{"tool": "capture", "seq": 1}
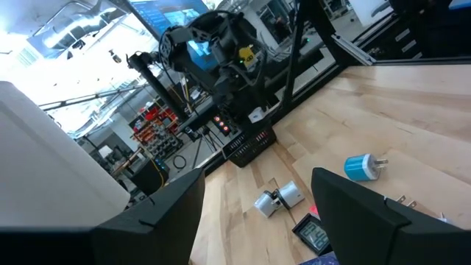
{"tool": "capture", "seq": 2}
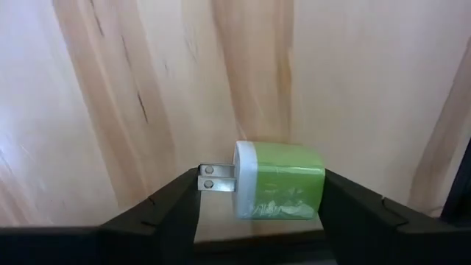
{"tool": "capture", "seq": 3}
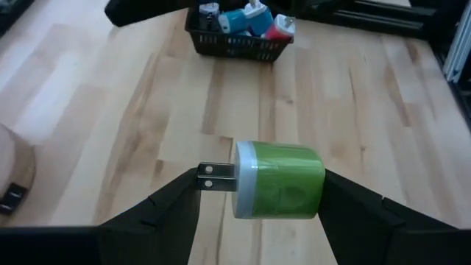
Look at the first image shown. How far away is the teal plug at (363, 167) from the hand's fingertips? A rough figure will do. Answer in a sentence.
I'd put it at 25 cm.
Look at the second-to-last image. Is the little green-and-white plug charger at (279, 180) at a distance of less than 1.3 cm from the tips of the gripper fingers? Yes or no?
no
